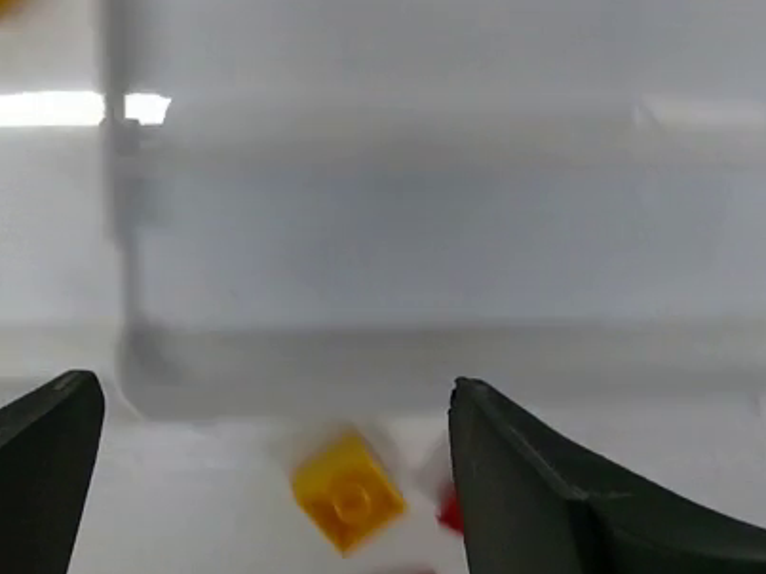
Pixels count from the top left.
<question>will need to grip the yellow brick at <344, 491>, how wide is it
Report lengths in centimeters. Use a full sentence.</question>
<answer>To fit around the yellow brick at <344, 491>, the fingers should spread 3 centimeters.</answer>
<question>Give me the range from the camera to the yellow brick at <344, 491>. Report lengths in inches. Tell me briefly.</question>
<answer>The depth of the yellow brick at <344, 491> is 11 inches.</answer>
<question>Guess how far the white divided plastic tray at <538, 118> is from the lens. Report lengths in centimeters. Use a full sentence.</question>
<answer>The white divided plastic tray at <538, 118> is at a depth of 26 centimeters.</answer>
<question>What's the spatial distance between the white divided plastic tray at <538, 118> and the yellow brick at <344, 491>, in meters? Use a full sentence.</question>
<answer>As the crow flies, the white divided plastic tray at <538, 118> to the yellow brick at <344, 491> is 0.15 meters.</answer>
